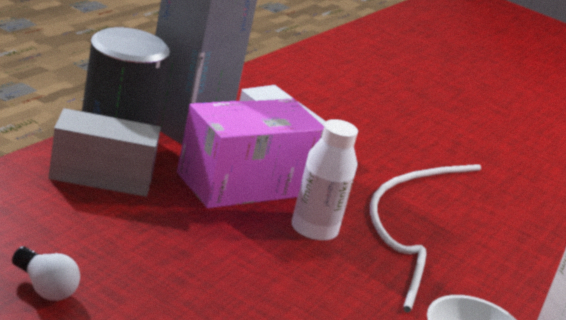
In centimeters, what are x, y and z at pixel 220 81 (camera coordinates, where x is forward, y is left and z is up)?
(102.8, 6.4, 8.1)

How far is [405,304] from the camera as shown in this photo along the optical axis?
0.852 m

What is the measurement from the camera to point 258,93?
1.118m

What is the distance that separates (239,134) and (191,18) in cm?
14.4

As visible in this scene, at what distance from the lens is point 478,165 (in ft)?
3.685

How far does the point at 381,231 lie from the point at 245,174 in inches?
5.57

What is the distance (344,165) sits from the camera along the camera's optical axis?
35.16 inches

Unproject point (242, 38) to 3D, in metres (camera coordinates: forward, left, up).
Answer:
(1.023, 0.042, 0.125)

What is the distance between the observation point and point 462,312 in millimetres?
846

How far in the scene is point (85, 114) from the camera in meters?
0.931

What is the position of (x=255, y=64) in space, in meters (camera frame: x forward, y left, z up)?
(1.262, 0.035, 0.121)

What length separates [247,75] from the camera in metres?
1.226

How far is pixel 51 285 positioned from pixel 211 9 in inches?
13.24

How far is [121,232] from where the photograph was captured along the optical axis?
869 millimetres

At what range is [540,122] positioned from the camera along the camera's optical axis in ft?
4.250
